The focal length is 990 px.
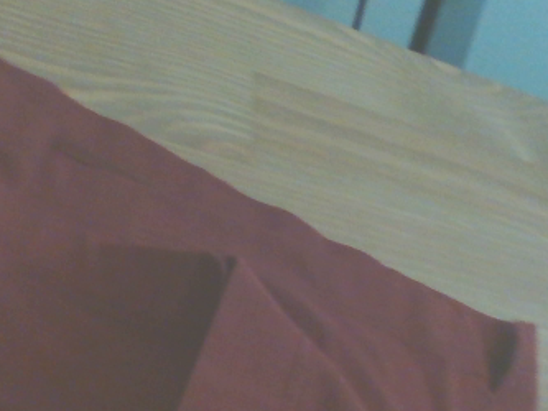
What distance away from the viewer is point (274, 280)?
32.7cm

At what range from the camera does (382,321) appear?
1.124 ft

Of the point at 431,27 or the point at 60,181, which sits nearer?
the point at 60,181

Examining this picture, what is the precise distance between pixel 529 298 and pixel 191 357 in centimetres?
15.9

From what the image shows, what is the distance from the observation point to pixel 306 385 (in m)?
0.303

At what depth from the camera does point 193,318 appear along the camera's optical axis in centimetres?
30.0

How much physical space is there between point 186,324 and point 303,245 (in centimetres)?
6.2

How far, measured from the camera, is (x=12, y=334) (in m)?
0.270

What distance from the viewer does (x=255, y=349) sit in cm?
30.3

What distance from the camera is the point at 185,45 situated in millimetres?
369

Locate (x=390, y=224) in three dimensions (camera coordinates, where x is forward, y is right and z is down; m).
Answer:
(0.375, 0.044, 0.007)

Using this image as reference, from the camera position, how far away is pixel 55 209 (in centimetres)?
29.9

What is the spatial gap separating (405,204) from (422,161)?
0.027 metres

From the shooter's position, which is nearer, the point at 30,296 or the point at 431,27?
the point at 30,296

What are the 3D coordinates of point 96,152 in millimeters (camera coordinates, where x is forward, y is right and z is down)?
(319, -57, -17)

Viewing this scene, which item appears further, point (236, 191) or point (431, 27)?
point (431, 27)

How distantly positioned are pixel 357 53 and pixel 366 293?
12.0cm

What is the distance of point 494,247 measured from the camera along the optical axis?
39.8 centimetres

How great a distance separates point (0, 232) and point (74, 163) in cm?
3.7

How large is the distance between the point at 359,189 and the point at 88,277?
4.89 inches

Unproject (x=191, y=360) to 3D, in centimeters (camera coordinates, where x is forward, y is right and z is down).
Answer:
(29.3, -2.4, 4.6)
